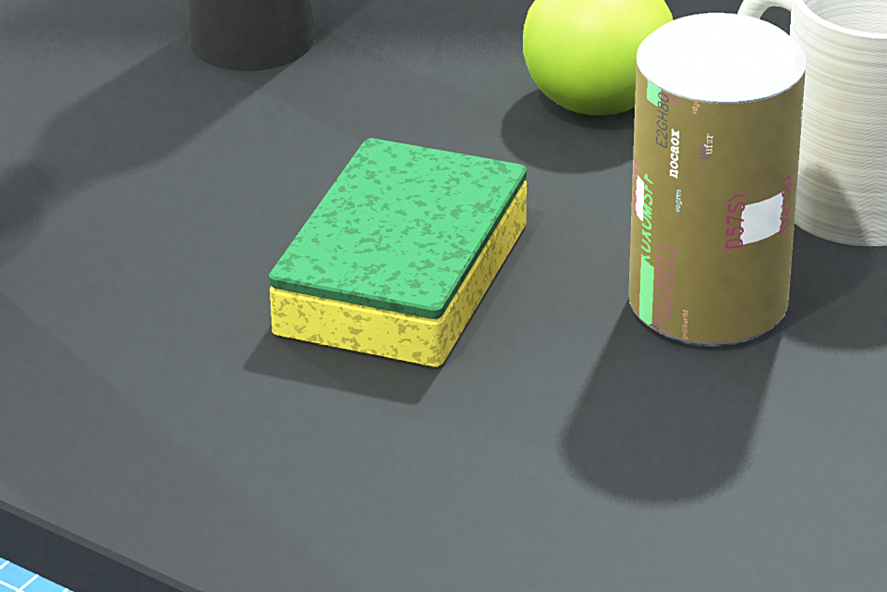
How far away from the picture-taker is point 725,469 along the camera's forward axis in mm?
1067

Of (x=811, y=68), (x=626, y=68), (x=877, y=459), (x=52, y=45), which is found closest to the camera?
(x=877, y=459)

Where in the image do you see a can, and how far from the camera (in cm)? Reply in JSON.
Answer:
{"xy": [715, 178], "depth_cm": 108.2}

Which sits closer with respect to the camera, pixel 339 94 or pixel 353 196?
pixel 353 196

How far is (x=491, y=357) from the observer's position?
1128 mm

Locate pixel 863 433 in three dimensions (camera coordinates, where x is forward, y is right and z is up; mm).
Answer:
(1084, 164, -53)

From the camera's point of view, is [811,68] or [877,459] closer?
[877,459]

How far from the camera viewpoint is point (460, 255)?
44.67 inches

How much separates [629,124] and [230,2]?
195 mm

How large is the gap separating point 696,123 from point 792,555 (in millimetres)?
171

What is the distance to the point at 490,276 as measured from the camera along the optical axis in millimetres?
1165

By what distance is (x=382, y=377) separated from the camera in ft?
3.667

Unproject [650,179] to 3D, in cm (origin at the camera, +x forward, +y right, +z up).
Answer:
(110.0, 8.2, 4.6)

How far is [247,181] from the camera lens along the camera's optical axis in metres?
1.240

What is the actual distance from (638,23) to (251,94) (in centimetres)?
18.8

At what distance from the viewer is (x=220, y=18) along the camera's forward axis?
1.307 m

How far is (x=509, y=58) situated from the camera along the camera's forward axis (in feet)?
4.356

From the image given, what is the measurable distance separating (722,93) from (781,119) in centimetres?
2.9
